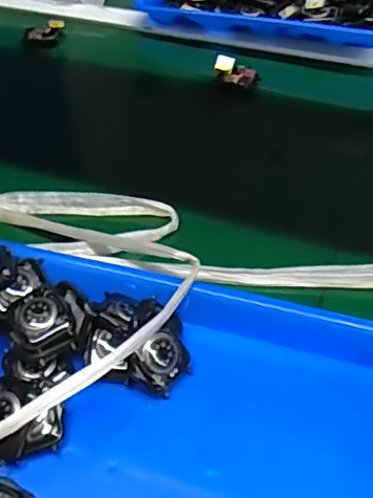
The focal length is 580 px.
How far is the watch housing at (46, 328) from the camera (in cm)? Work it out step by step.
Opposite edges: (43, 290), (43, 357)
Physical size ≈ 4.3 cm
Apparent size = 357 - 290 = 67 px
Distance from the camera = focal length × physical size / apparent size = 580 × 4.3 / 67 = 37.2 cm
